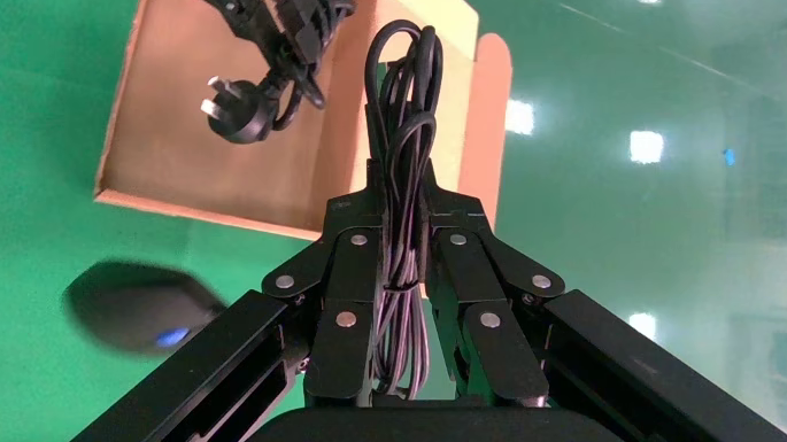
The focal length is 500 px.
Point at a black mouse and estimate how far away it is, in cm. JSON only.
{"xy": [143, 305], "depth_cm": 38.2}
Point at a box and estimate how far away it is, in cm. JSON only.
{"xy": [261, 185], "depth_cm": 43.8}
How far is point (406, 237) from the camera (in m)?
0.140
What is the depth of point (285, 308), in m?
0.096
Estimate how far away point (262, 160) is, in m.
0.440
